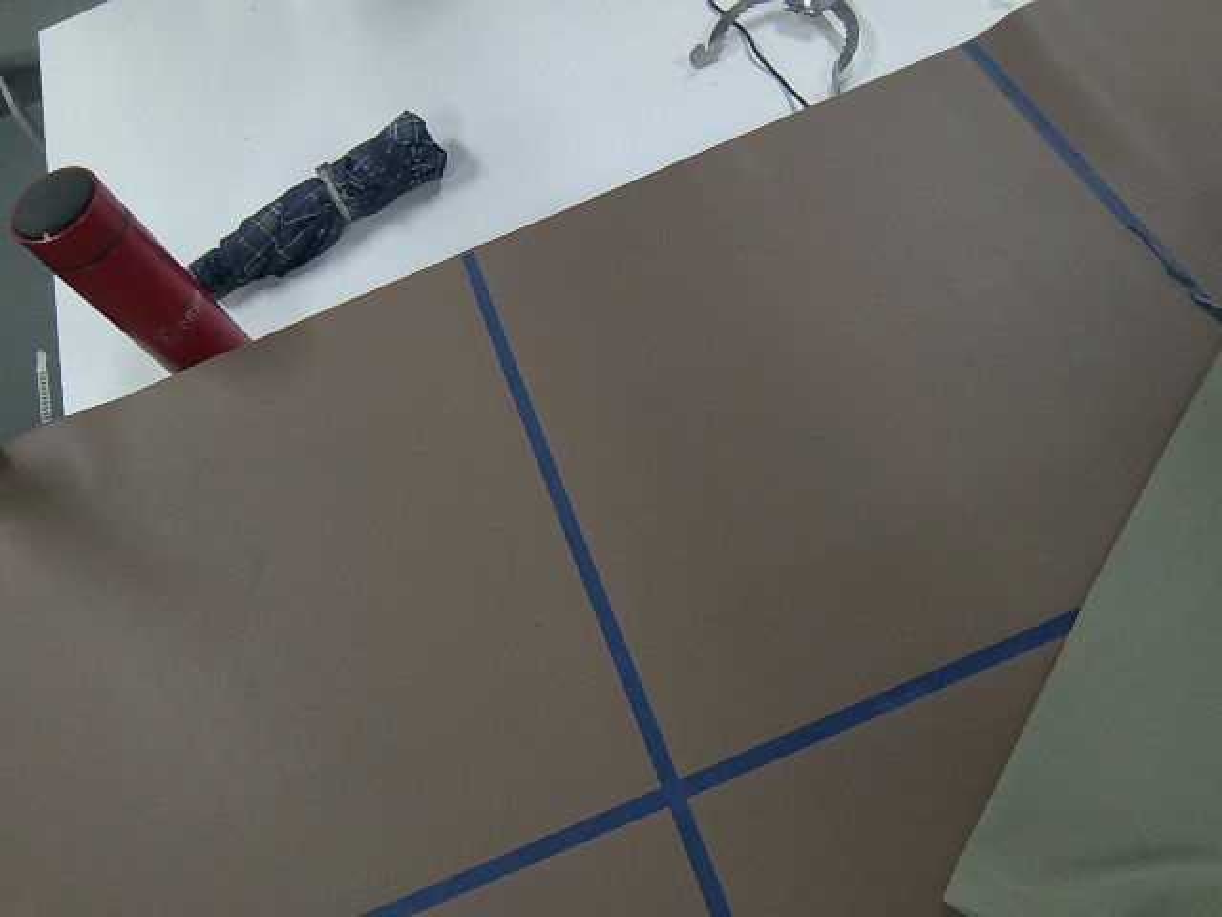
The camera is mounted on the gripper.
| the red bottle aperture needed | 5.9 centimeters |
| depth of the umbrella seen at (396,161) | 79.0 centimeters |
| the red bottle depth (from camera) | 55.8 centimeters |
